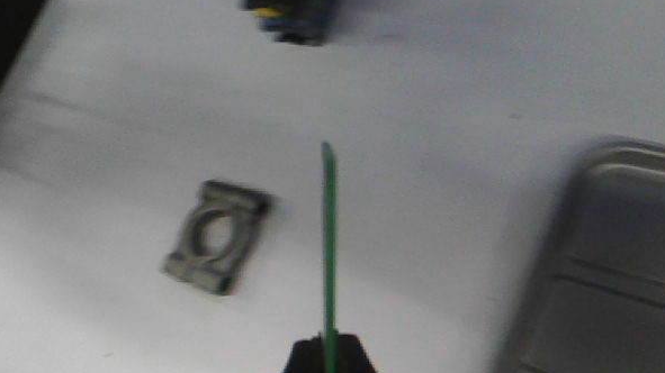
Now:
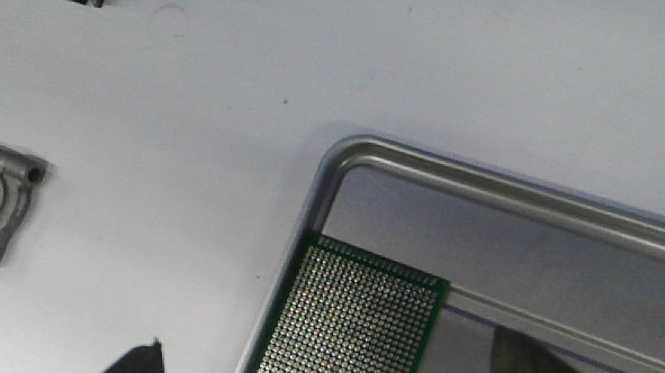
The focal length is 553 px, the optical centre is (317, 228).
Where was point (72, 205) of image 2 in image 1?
[297, 233]
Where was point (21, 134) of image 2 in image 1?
[247, 170]
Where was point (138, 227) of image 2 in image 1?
[363, 253]
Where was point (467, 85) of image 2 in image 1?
out of view
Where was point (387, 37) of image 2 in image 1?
[628, 37]
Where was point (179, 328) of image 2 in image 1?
[412, 355]
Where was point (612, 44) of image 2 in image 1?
out of view
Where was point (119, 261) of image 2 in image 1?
[346, 286]
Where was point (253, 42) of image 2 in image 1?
[471, 60]
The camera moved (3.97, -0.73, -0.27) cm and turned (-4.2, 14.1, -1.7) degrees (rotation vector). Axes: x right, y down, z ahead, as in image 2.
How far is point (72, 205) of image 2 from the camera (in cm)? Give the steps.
In image 1: (297, 233)
Lens distortion: small
Corrected for the turn = (297, 233) rotated by (4.2, -14.1, 1.7) degrees = (157, 189)
Parallax in x = 157 - 72 = 85 px
Pixels from centre = 157 - 317 = -160 px
Depth = (focal length * move right - pixels from centre * move ahead) / parallax = (553 * 3.97 - (-160) * (-0.27)) / 85 = (2195.41 - 43.2) / 85 = 2152.21 / 85 = 25.3 cm
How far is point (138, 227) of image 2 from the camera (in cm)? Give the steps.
In image 1: (363, 253)
Lens distortion: small
Corrected for the turn = (363, 253) rotated by (4.2, -14.1, 1.7) degrees = (226, 212)
Parallax in x = 226 - 138 = 88 px
Pixels from centre = 226 - 317 = -91 px
Depth = (focal length * move right - pixels from centre * move ahead) / parallax = (553 * 3.97 - (-91) * (-0.27)) / 88 = (2195.41 - 24.57) / 88 = 2170.84 / 88 = 24.7 cm
